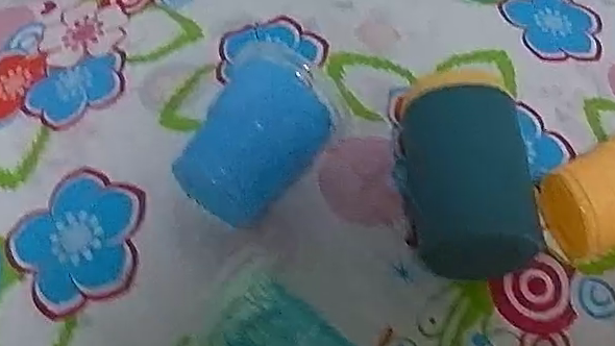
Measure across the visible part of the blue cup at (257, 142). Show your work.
Physical size ≈ 6.1 cm
Endpoints: (209, 108), (302, 174)
Size in pixels = √((302 - 209)² + (174 - 108)²) = 114 px
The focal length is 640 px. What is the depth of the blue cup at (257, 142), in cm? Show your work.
Distance = focal length × physical size / size in pixels = 640 × 6.1 / 114 = 34.2 cm
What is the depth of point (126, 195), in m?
0.351
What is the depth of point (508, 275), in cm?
35.0
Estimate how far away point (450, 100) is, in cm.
34.4
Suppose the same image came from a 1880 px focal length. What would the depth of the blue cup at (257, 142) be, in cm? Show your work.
Distance = focal length × physical size / size in pixels = 1880 × 6.1 / 114 = 100.6 cm
